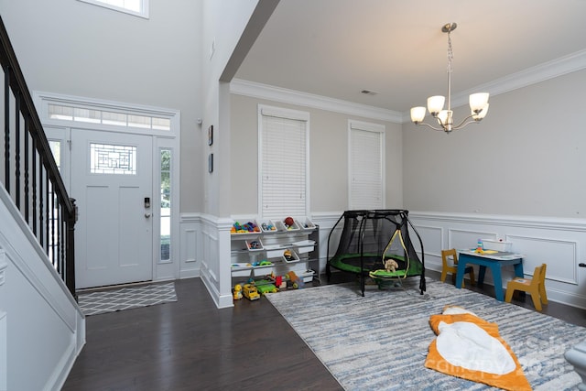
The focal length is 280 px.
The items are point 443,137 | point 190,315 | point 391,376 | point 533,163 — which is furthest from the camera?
point 443,137

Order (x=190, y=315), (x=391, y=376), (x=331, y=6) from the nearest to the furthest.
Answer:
1. (x=391, y=376)
2. (x=331, y=6)
3. (x=190, y=315)

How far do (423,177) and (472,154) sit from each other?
2.82 ft

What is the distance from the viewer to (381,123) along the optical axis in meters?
4.88

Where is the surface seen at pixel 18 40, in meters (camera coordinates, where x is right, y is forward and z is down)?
(-3.17, 3.20, -1.79)

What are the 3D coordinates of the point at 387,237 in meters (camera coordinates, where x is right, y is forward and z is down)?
(1.24, 3.62, 0.55)

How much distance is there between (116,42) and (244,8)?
2.65m

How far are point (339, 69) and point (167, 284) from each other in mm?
3561

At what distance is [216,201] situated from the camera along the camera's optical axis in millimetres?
3162

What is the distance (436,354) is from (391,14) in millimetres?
2719

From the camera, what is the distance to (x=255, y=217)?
3.88 metres

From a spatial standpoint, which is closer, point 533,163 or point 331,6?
point 331,6

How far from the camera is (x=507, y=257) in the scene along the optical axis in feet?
10.3

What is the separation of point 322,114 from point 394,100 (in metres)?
1.15

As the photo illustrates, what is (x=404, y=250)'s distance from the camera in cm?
350

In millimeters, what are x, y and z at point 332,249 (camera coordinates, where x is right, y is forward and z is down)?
(640, 4441, 868)

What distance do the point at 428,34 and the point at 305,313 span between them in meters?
2.95

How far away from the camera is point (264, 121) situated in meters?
3.95

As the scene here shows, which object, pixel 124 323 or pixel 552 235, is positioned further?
pixel 552 235

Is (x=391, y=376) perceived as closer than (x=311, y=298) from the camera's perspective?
Yes

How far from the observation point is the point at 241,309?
2.90 meters

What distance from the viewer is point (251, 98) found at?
3848 mm

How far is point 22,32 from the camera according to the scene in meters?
3.21
